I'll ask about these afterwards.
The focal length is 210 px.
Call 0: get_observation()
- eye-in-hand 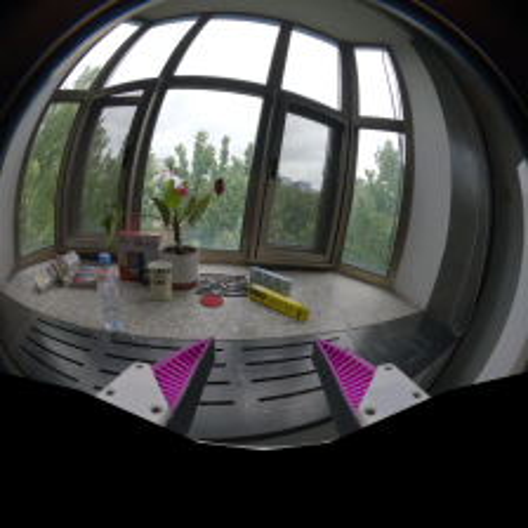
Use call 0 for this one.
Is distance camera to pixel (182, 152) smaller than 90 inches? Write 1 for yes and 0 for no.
1
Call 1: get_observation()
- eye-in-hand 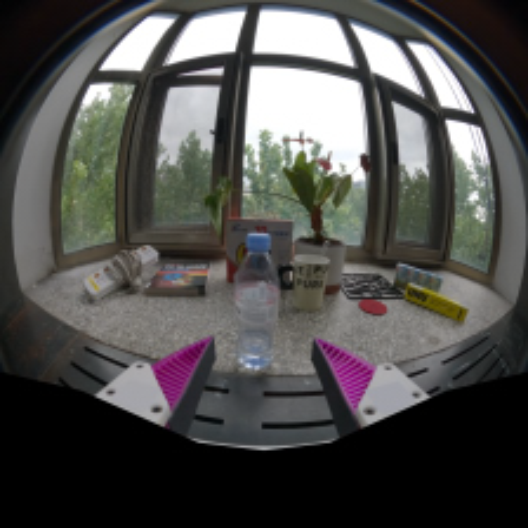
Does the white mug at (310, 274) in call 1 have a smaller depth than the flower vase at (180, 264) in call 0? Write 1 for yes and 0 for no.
1
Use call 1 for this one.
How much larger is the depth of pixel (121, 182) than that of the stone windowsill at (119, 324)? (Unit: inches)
16.8
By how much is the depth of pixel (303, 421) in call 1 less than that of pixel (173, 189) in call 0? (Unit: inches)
22.5
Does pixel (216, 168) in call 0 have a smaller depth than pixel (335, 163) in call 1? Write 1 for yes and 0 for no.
0
